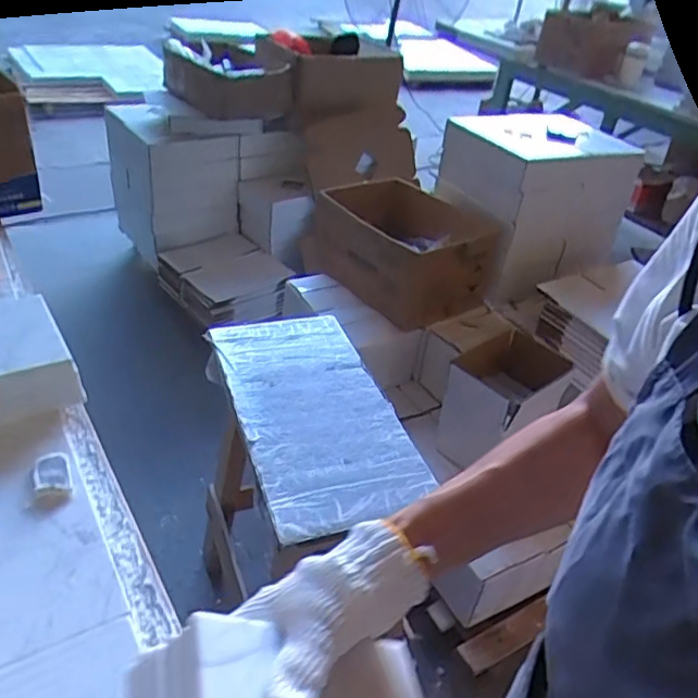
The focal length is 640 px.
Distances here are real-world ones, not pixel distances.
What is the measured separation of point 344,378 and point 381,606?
0.72m

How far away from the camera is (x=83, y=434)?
0.72 m

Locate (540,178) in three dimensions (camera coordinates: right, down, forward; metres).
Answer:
(0.467, -0.414, 1.548)

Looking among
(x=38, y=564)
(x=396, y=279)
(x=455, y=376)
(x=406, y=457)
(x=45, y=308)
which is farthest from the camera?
(x=396, y=279)

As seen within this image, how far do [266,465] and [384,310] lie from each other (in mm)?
747

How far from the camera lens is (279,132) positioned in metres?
2.34

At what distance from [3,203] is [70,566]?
842 millimetres

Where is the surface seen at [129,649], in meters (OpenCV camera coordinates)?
(-0.180, 0.247, 0.522)

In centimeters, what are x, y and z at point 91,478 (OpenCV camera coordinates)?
(-27.2, 13.8, 67.3)

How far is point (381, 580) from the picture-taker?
0.37 m

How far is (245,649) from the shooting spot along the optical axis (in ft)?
1.14

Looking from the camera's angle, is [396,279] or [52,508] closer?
[52,508]

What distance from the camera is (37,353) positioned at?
2.298ft

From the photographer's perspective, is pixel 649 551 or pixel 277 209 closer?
pixel 649 551

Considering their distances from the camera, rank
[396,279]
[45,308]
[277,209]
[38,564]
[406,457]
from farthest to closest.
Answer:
[277,209] → [396,279] → [406,457] → [45,308] → [38,564]

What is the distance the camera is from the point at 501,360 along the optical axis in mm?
1473

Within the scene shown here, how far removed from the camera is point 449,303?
5.122 ft

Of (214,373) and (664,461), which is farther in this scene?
(214,373)

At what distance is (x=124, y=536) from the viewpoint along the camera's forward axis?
618mm

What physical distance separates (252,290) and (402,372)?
2.566ft

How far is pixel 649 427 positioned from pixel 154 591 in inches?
18.98

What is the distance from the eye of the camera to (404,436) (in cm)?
97.9

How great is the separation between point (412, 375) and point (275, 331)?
0.54m
